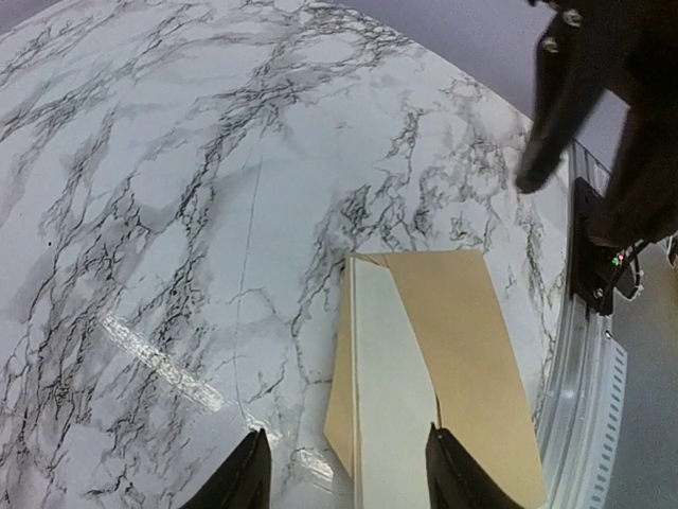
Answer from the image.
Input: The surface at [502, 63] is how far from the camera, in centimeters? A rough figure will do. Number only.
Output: 43
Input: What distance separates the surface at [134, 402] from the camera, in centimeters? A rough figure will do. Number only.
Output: 16
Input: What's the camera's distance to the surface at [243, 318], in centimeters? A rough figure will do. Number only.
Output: 21
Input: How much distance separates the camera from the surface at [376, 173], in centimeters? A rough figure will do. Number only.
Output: 29
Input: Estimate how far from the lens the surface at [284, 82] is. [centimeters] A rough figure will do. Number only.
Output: 31
